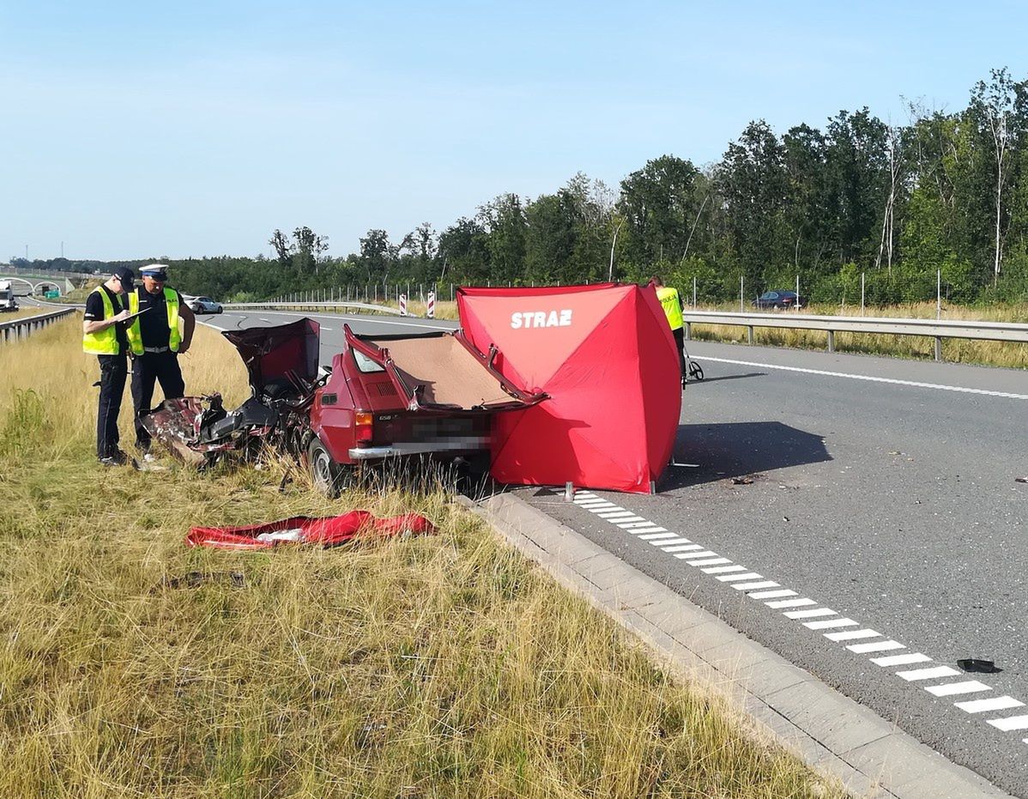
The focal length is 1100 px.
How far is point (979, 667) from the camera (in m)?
4.70
